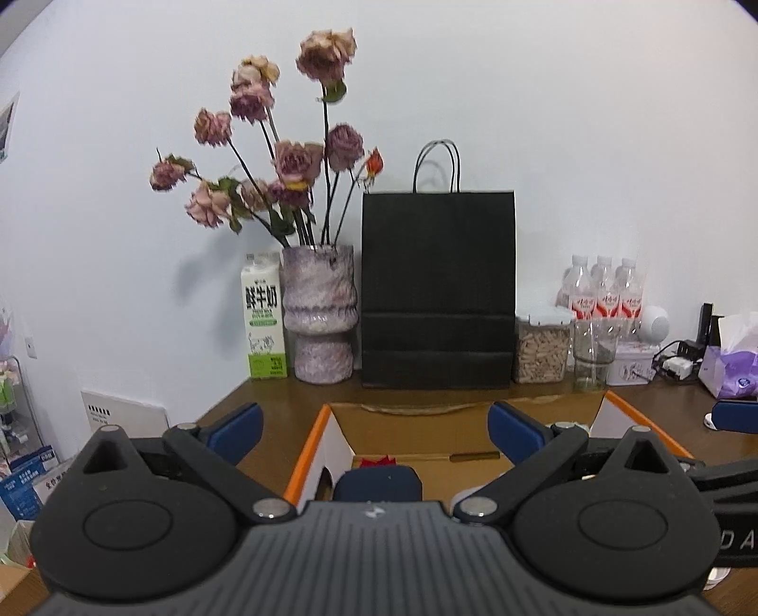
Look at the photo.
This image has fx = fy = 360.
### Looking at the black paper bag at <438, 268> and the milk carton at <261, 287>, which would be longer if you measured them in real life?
the black paper bag

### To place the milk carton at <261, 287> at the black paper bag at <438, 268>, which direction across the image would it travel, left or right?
right

